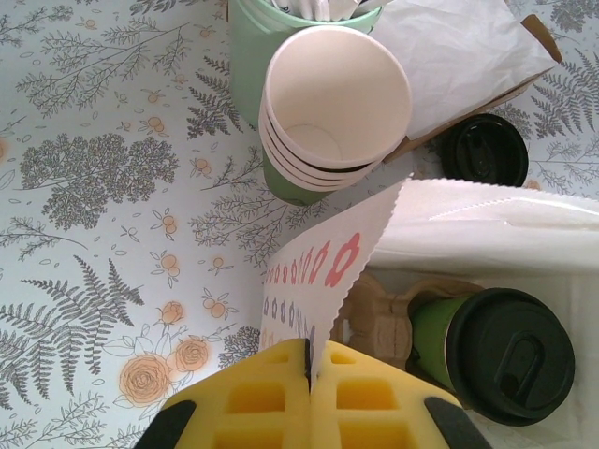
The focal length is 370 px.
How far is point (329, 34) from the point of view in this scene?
21.6 centimetres

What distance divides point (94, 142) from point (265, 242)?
0.181 meters

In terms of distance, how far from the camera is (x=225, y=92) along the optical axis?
0.363 metres

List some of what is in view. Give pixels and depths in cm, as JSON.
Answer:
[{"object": "black lid", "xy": [485, 150], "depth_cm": 38.3}, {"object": "green straw holder", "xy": [245, 71], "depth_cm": 29.0}]

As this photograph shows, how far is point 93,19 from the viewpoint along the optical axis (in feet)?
1.155

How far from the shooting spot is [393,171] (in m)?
0.380

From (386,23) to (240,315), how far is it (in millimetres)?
318

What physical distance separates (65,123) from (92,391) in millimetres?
236

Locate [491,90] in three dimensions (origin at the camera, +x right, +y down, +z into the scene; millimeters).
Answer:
(190, -135, 363)

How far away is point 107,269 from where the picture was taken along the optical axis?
313 millimetres

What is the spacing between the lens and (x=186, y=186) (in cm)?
33.9

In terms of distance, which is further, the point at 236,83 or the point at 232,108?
the point at 232,108

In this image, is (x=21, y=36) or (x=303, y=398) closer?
(x=303, y=398)

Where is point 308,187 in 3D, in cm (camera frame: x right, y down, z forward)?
(0.4, -2.5, 24.5)

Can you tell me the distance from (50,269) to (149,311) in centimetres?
9.0

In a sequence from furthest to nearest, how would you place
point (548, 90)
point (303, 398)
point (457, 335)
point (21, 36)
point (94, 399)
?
1. point (548, 90)
2. point (21, 36)
3. point (94, 399)
4. point (457, 335)
5. point (303, 398)

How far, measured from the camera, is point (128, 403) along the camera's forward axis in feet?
0.975

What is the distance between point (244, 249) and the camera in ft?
1.107
